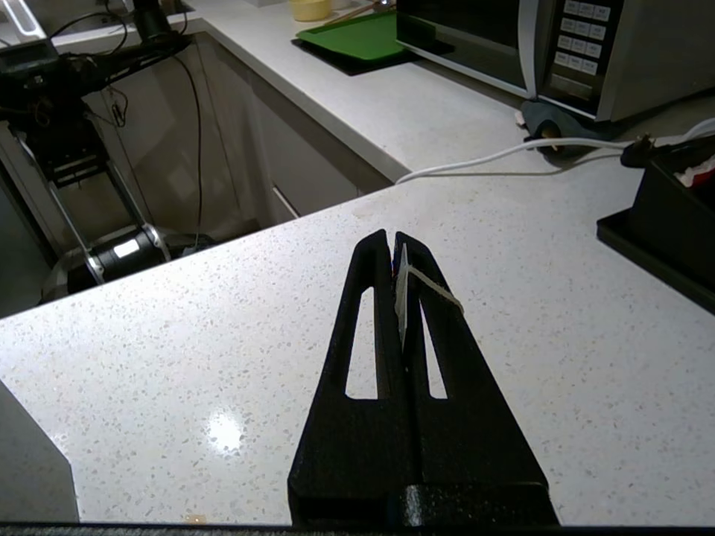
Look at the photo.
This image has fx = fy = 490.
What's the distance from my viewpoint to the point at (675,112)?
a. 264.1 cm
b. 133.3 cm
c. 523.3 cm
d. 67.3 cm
d
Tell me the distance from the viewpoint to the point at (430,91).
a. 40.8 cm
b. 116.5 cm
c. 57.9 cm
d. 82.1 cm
d
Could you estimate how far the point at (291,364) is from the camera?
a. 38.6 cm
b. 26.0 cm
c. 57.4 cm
a
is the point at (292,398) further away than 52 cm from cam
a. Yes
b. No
b
